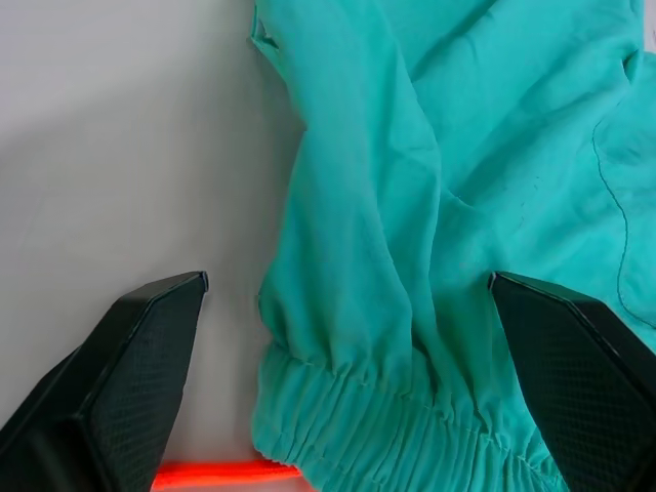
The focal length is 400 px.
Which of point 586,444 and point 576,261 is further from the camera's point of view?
point 576,261

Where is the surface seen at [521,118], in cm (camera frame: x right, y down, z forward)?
(6.7, -4.3, 13.6)

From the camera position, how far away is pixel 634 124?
15.7 cm

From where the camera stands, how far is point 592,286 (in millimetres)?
127

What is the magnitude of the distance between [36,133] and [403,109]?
0.09 meters

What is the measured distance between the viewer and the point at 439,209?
0.363 feet

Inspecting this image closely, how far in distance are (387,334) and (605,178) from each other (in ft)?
0.35

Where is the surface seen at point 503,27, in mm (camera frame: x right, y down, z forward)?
(61, -74, 136)

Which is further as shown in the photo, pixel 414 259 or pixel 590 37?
pixel 590 37

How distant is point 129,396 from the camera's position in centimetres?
6.4

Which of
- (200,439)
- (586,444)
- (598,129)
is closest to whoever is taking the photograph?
(586,444)

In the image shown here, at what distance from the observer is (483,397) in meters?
0.10

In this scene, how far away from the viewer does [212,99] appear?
0.356 feet

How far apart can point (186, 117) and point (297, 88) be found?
33 millimetres

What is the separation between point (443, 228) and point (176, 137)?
7.5 centimetres

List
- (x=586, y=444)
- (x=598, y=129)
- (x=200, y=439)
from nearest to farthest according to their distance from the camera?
(x=586, y=444) → (x=200, y=439) → (x=598, y=129)

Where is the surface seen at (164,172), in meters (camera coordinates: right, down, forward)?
(-0.042, -0.018, 0.103)

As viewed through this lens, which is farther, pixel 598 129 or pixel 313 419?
pixel 598 129

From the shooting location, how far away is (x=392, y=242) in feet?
0.33

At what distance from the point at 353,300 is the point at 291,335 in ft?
0.05

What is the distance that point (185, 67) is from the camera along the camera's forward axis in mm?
108

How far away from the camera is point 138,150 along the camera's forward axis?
4.01 inches

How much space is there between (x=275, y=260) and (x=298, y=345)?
20 millimetres
